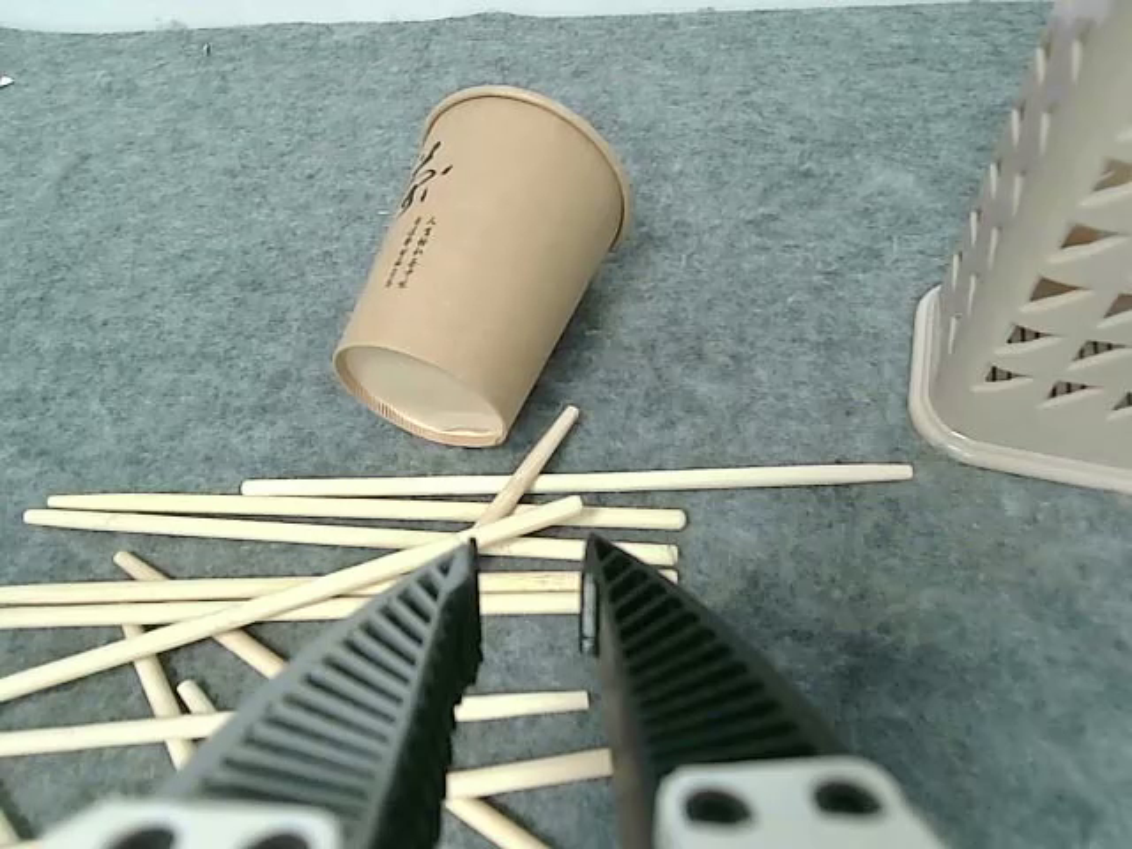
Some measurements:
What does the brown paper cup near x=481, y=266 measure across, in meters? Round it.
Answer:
0.05
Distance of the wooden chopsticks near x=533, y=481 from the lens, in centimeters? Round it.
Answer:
22
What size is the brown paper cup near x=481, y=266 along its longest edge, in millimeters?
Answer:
100
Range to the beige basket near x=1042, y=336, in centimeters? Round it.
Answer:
18
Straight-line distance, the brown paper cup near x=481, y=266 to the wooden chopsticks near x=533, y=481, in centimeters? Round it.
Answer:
6
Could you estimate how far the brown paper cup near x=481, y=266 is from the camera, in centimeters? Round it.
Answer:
21
